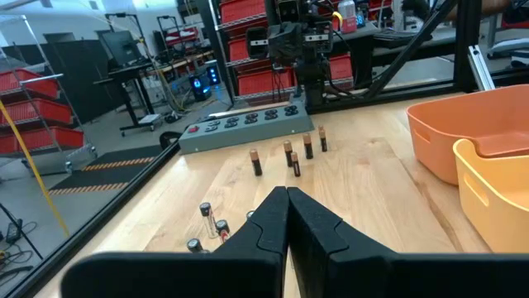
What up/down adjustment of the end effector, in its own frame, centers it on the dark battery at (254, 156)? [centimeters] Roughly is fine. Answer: 12 centimeters down.
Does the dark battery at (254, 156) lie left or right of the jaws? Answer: Left.
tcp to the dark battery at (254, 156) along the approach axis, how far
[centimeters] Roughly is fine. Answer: ~36 centimeters.
